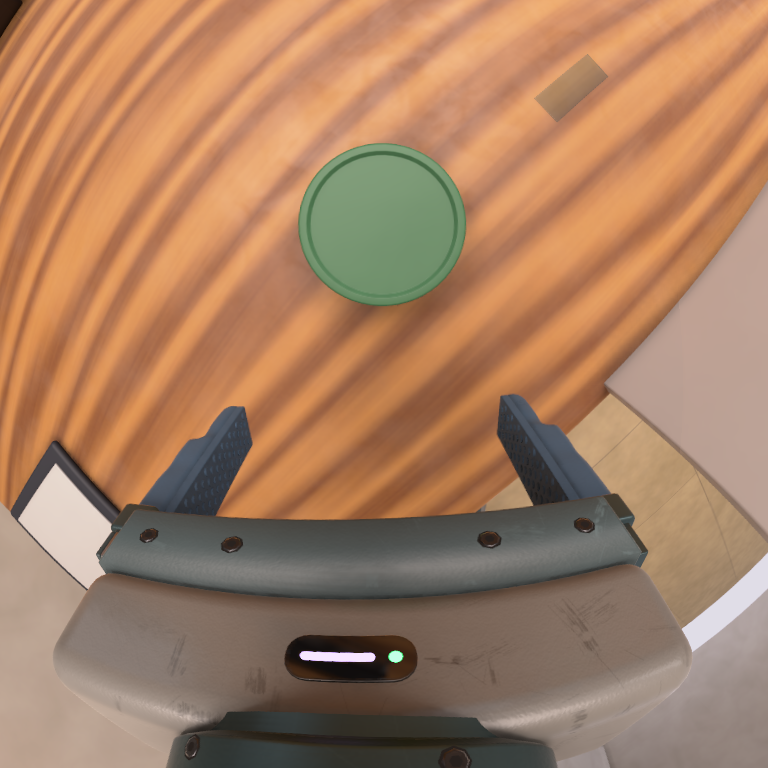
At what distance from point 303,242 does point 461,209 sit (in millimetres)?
90

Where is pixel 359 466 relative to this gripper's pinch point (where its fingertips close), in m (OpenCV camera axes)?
(-0.016, 0.056, 0.165)

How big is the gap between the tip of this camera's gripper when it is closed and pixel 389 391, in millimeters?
138

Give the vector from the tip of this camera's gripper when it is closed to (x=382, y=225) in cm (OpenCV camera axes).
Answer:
(0.4, -10.4, 3.6)

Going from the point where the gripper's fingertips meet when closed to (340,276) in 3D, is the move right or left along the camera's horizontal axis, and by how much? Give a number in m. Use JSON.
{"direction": "left", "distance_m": 0.020}

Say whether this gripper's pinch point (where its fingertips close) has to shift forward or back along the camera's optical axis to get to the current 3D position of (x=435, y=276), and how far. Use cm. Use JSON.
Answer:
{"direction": "forward", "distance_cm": 4.5}

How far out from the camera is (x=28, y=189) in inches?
8.51

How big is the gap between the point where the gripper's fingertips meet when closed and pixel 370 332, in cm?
13.1

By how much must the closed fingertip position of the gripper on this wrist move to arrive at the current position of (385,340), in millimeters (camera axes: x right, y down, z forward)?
(6, -49, 122)

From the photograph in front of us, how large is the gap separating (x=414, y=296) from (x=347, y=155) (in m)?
0.089

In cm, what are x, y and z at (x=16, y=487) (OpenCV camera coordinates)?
(-53.5, 15.1, 35.4)

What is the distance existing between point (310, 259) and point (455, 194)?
0.089 meters

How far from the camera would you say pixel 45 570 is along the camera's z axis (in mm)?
1034

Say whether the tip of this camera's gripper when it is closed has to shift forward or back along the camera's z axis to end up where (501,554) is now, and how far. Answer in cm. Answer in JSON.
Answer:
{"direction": "back", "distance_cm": 10.0}

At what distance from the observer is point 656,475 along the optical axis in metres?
1.398

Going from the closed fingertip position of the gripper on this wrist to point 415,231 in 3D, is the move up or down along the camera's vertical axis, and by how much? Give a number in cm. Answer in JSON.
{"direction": "up", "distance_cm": 10.1}

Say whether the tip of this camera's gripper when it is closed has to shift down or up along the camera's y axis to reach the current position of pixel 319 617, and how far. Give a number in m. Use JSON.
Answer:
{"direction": "down", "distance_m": 0.020}

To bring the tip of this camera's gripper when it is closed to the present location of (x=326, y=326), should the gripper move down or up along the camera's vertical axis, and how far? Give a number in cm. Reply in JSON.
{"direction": "up", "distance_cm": 5.9}

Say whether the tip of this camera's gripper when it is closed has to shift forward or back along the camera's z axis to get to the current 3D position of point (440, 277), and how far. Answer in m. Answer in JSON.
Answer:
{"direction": "forward", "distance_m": 0.045}

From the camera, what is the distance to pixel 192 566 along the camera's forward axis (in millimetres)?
61
